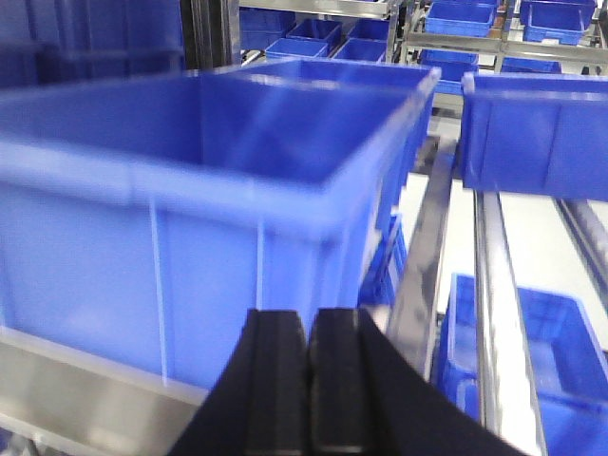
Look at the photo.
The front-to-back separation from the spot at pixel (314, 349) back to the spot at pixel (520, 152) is 662 mm.
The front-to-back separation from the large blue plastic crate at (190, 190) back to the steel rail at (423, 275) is 241 mm.
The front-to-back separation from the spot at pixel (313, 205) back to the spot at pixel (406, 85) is 813 mm.
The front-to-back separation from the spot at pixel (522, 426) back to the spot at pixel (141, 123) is 252 mm.
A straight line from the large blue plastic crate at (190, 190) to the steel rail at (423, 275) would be 308 mm long.
